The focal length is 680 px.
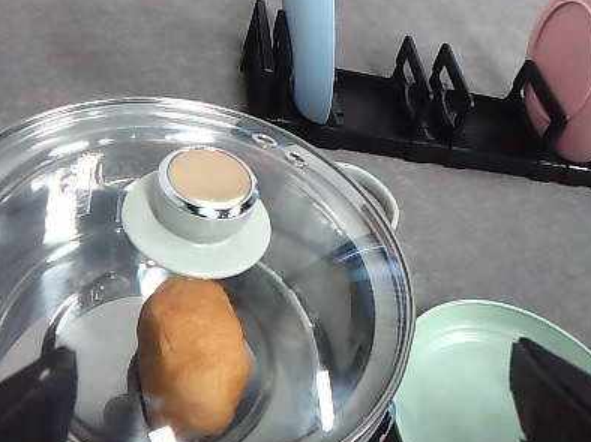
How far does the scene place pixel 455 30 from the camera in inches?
36.57

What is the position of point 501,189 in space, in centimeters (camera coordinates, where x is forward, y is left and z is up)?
(70.9, -21.5, 3.3)

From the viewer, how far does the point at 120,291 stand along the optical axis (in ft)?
1.50

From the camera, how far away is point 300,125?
2.125ft

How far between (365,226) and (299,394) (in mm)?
112

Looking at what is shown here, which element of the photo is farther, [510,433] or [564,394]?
[510,433]

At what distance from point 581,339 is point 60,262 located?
43.2cm

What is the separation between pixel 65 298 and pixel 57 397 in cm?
32.9

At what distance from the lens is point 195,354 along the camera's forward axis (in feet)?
1.16

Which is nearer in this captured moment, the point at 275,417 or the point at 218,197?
the point at 218,197

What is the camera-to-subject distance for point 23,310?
40.1 cm

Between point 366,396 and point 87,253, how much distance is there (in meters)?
0.20

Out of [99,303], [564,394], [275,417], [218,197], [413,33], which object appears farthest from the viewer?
[413,33]

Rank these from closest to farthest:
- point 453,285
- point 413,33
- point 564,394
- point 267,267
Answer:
1. point 564,394
2. point 267,267
3. point 453,285
4. point 413,33

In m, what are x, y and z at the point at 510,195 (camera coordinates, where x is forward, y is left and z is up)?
(0.704, -0.223, 0.027)

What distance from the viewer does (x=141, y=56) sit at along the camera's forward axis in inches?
27.36

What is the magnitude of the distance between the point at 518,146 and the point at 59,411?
707 millimetres

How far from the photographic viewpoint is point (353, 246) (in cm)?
41.1

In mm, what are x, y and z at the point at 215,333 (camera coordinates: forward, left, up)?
(363, 42, -59)

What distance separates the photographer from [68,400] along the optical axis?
0.394 ft

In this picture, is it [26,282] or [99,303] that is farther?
[99,303]

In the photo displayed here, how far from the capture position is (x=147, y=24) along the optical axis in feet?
2.42

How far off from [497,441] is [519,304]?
0.14 meters
